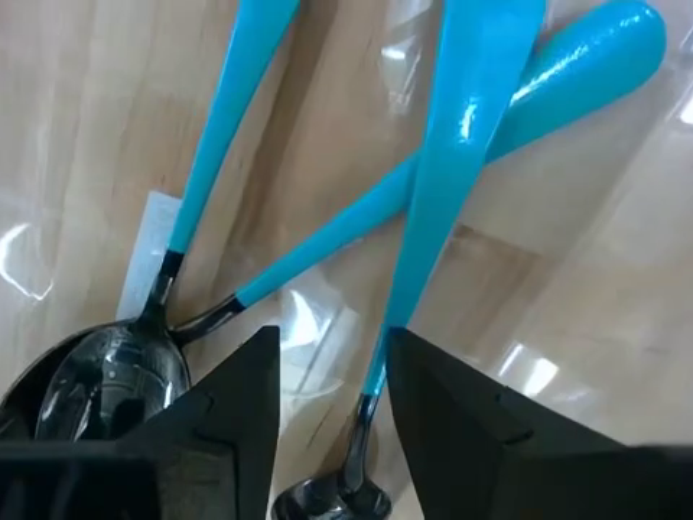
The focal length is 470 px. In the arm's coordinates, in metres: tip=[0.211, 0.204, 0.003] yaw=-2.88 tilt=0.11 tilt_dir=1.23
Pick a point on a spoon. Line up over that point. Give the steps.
Spoon: pixel (488, 31)
Where the gripper would land: (335, 320)
Gap right in the image ≈ 0.024 m
Gap up in the image ≈ 0.066 m
Image right, in the arm's axes = (cos(yaw), sin(yaw)) = (cos(-2.88), sin(-2.88)) = (-0.966, -0.259)
Image up, in the arm's axes = (-sin(yaw), cos(yaw)) = (0.259, -0.966)
Move = gap right × image right + gap up × image up = 0.024 × (-0.966, -0.259) + 0.066 × (0.259, -0.966) = (-0.006, -0.070) m
Target = tip + move = (0.211, 0.204) + (-0.006, -0.070) = (0.205, 0.134) m
Length of the move = √((-0.006)² + (-0.070)²) = 0.070 m
Lined up to begin with (within 0.02 m)? 0.070 ≥ 0.02, so no
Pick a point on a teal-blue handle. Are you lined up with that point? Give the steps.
Teal-blue handle: pixel (241, 64)
Where the gripper would land: (335, 320)
Gap right in the image ≈ -0.020 m
Gap up in the image ≈ 0.060 m
Image right, in the arm's axes = (cos(yaw), sin(yaw)) = (cos(-2.88), sin(-2.88)) = (-0.966, -0.259)
Image up, in the arm's axes = (-sin(yaw), cos(yaw)) = (0.259, -0.966)
Move = gap right × image right + gap up × image up = -0.020 × (-0.966, -0.259) + 0.060 × (0.259, -0.966) = (0.035, -0.053) m
Target = tip + move = (0.211, 0.204) + (0.035, -0.053) = (0.246, 0.151) m
Length of the move = √(0.035² + (-0.053)²) = 0.064 m
Lined up (within 0.02 m)? 0.064 ≥ 0.02, so no
